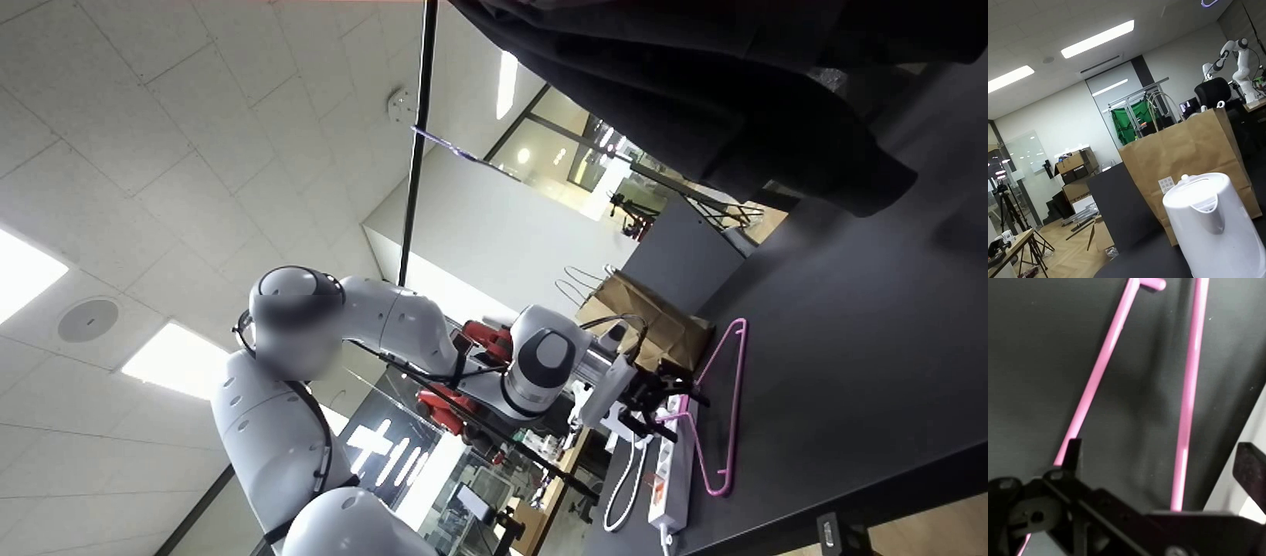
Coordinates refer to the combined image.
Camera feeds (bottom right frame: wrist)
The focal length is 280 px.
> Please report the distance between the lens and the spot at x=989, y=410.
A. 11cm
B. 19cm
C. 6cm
B
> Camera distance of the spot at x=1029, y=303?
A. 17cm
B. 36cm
A
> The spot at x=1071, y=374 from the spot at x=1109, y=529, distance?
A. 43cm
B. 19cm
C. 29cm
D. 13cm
D
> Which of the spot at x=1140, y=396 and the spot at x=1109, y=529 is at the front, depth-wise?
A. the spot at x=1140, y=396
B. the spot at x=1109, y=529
B
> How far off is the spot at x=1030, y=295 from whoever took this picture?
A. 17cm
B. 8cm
A
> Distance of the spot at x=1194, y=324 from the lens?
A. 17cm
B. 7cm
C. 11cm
A
